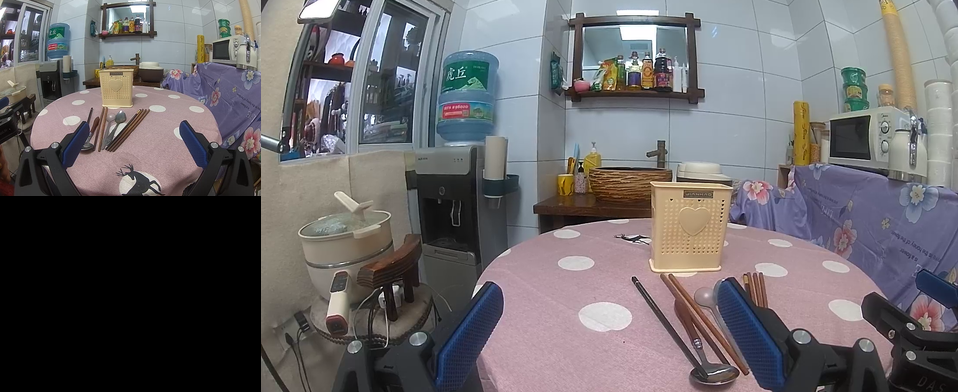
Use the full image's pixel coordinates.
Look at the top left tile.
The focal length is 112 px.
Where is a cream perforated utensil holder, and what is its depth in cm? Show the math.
Location: (117, 88)
Opposite edges: (101, 88), (132, 88)
Span in the image = 132 - 101 = 31 px
Actual span ≈ 13.0 cm
Depth = focal length × actual span / span in the image = 112 × 13.0 / 31 = 47.0 cm
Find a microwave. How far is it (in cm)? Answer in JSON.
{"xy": [224, 50], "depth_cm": 72.1}
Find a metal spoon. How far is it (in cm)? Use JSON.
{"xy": [116, 126], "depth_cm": 31.9}
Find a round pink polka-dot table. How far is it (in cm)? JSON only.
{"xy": [170, 117], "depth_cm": 37.4}
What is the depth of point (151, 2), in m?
1.17
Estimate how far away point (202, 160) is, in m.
0.06
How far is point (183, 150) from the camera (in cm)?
21.1
